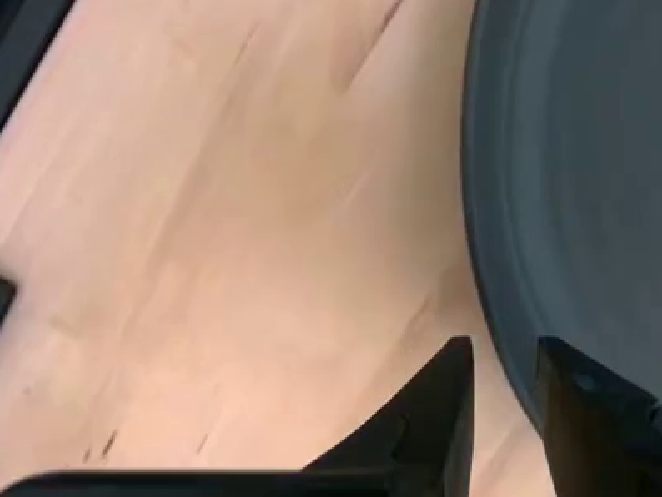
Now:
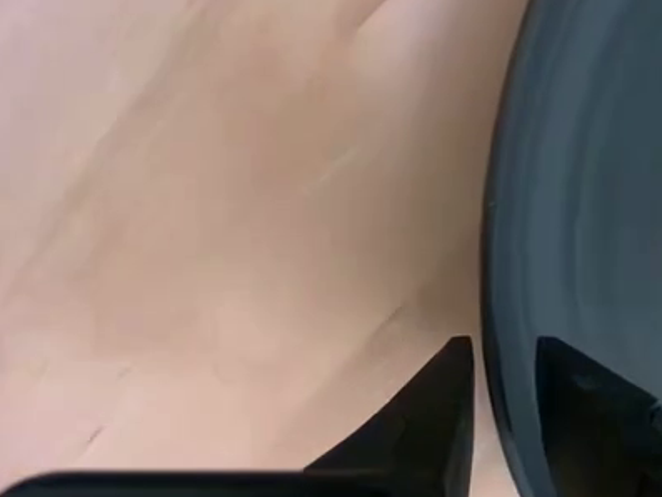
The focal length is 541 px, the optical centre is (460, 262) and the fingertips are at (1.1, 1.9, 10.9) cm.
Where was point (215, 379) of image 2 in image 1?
[287, 383]
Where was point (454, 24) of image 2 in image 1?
[426, 65]
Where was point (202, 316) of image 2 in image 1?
[269, 332]
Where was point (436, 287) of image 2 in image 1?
[452, 277]
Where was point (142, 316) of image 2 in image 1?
[224, 340]
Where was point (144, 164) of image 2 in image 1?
[205, 221]
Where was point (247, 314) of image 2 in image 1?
[304, 325]
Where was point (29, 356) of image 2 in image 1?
[146, 385]
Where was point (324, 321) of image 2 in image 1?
[367, 320]
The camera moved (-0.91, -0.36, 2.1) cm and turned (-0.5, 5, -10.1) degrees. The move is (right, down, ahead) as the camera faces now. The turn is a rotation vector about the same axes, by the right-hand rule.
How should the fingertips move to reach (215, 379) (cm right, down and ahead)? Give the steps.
Same point in image 1: (287, 383)
Lens distortion: small
With the camera's turn undone = (287, 383) rotated by (0.5, -5, 10.1) degrees = (215, 345)
Shift in y = 345 − 379 = -34 px
Pixels from centre = 345 − 262 = 83 px
Depth = (focal length × move down − pixels from centre × move ahead) ÷ shift = (541 × (-0.36) − 83 × 2.1) ÷ (-34) = (-194.76 − 174.3) ÷ (-34) = -369.06 ÷ (-34) = 10.9 cm
Right of the camera = (x − centre x) × depth ÷ focal length = (215 − 460) × 10.9 ÷ 541 = -4.9 cm
Down from the camera = (y − centre y) × depth ÷ focal length = (379 − 262) × 10.9 ÷ 541 = 2.4 cm
From the fingertips = (right, down, depth) − fingertips = (-4.9, 2.4, 10.9) − (1.1, 1.9, 10.9) = (-6.0, 0.5, 0.0) cm
Between the fingers? no
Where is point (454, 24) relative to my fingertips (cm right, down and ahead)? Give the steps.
Same point in image 1: (426, 65)
Lens distortion: small
With the camera's turn undone = (426, 65) rotated by (0.5, -5, 10.1) degrees = (414, 51)
Shift in x = 414 − 454 = -40 px
Pixels from centre = 414 − 460 = -46 px
Depth = (focal length × move right − pixels from centre × move ahead) ÷ shift = (541 × (-0.91) − (-46) × 2.1) ÷ (-40) = (-492.31 − (-96.6)) ÷ (-40) = -395.71 ÷ (-40) = 9.9 cm
Right of the camera = (x − centre x) × depth ÷ focal length = (454 − 460) × 9.9 ÷ 541 = -0.1 cm
Down from the camera = (y − centre y) × depth ÷ focal length = (24 − 262) × 9.9 ÷ 541 = -4.4 cm
From the fingertips = (right, down, depth) − fingertips = (-0.1, -4.4, 9.9) − (1.1, 1.9, 10.9) = (-1.2, -6.3, -1.0) cm
Between the fingers? no
